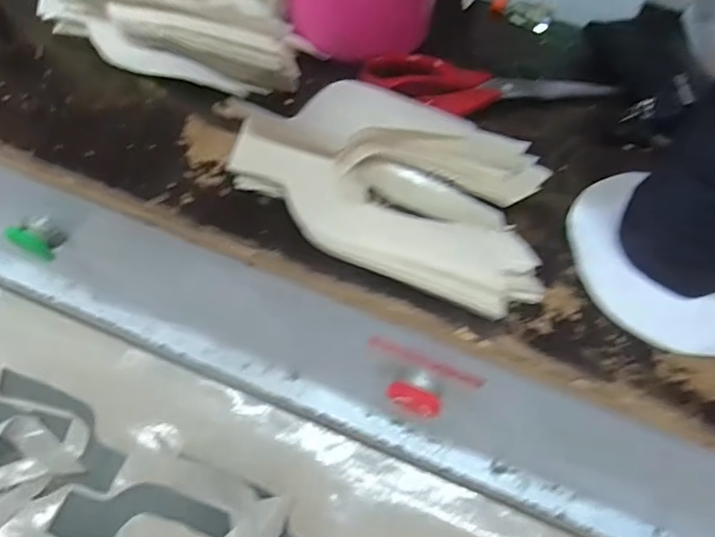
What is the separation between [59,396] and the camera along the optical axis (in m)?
0.58

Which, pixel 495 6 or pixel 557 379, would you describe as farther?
pixel 495 6

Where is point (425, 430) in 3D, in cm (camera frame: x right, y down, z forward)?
(6.2, 14.7, 46.7)

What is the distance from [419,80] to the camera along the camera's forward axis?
0.38m

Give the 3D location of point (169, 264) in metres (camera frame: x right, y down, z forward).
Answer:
(-0.188, -0.004, 0.525)

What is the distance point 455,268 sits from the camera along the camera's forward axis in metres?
0.28

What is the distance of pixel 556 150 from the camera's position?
36.9cm

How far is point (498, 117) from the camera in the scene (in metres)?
0.38

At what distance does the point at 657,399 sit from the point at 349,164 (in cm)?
21.6

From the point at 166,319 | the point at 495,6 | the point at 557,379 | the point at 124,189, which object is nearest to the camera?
the point at 557,379

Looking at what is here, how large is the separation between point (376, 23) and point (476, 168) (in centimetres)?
14.4

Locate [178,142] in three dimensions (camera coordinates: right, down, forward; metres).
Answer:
(-0.120, -0.085, 0.354)

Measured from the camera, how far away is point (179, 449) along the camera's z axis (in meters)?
0.55

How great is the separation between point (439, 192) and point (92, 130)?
0.24 metres

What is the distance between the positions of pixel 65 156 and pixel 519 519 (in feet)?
1.69

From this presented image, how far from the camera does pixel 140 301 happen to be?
526mm

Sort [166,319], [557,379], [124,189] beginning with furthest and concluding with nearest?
1. [166,319]
2. [124,189]
3. [557,379]

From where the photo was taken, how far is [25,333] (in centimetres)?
61.4

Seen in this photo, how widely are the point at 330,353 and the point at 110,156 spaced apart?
253 mm

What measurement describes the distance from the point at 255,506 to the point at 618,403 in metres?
0.38

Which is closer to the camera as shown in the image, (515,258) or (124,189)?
(515,258)

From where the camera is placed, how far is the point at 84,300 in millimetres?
531

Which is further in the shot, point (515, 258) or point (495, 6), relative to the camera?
point (495, 6)
